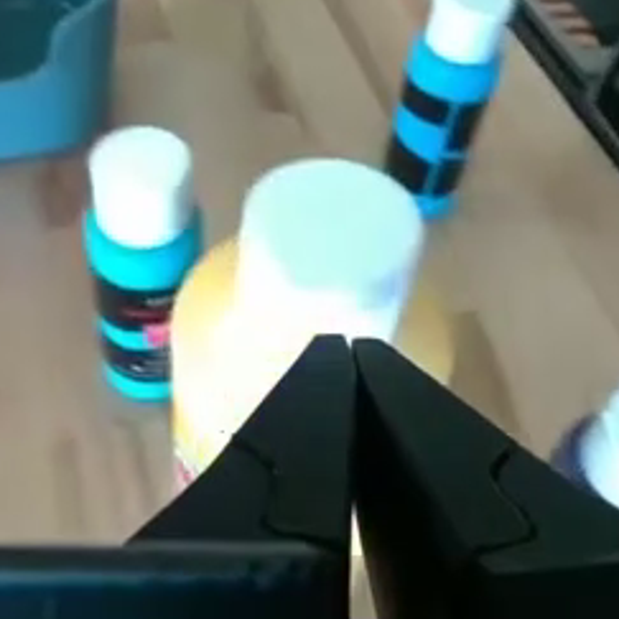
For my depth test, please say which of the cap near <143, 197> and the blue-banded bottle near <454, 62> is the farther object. I'd go with the blue-banded bottle.
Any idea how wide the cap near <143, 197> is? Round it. Looks like 0.03 m.
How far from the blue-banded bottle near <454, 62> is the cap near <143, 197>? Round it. About 0.14 m apart.
